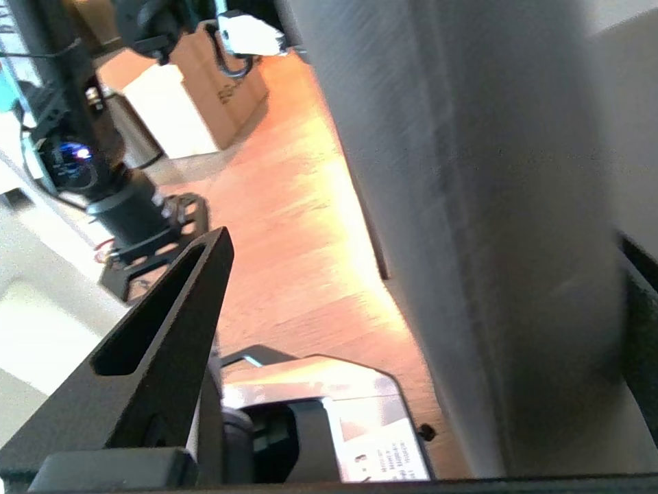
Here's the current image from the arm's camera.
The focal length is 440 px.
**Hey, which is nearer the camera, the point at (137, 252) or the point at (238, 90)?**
The point at (137, 252).

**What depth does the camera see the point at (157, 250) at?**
23.3 inches.

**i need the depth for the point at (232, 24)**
13.2 inches.

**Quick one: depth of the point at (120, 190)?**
21.7 inches.

